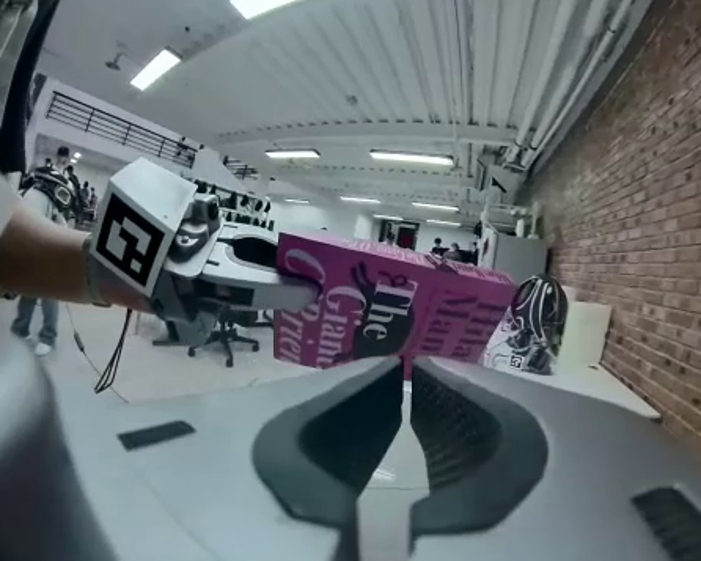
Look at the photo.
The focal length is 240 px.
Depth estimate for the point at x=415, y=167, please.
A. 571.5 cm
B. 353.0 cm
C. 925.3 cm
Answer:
B
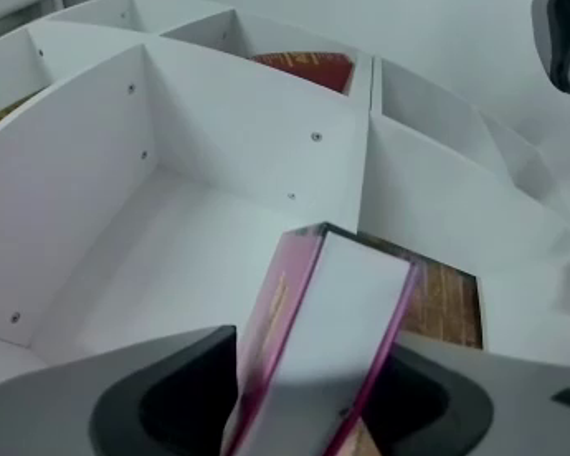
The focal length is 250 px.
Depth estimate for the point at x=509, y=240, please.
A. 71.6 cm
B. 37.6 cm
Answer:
B
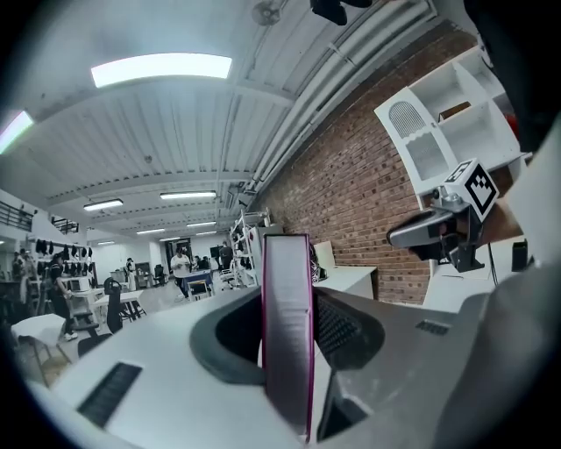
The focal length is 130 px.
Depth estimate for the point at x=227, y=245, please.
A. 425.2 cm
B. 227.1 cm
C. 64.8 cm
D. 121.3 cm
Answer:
A
